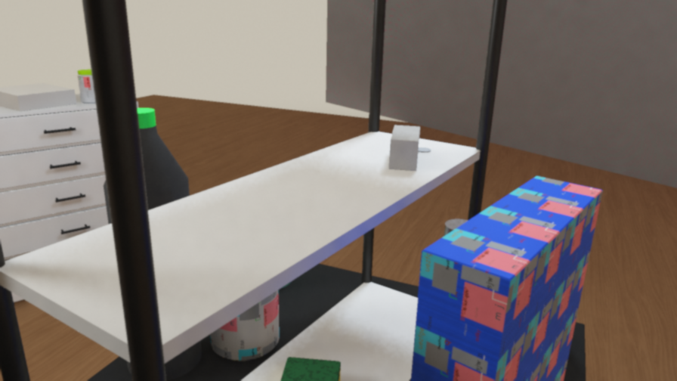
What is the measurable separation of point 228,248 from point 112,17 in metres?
0.205

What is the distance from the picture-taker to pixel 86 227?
2.122 m

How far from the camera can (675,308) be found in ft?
6.709

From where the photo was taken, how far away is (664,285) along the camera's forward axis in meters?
2.220

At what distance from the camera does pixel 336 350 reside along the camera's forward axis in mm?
650

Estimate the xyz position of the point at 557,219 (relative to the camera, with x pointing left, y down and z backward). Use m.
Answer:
(-0.156, 0.021, -0.368)

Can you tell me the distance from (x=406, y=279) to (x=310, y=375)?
1.692 m

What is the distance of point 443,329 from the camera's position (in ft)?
1.054

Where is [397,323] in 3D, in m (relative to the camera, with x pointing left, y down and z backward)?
(-0.080, 0.182, -0.710)

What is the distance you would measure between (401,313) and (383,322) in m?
0.036

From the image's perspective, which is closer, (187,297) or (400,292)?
(187,297)

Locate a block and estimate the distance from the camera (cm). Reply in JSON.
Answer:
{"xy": [404, 148], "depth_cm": 55.4}

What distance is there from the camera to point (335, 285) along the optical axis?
82.5 centimetres

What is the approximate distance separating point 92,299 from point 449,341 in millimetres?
216

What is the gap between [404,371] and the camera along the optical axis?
61.6 centimetres

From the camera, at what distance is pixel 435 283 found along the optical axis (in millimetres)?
316

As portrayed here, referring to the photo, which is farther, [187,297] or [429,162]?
[429,162]

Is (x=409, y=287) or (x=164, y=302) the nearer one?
(x=164, y=302)
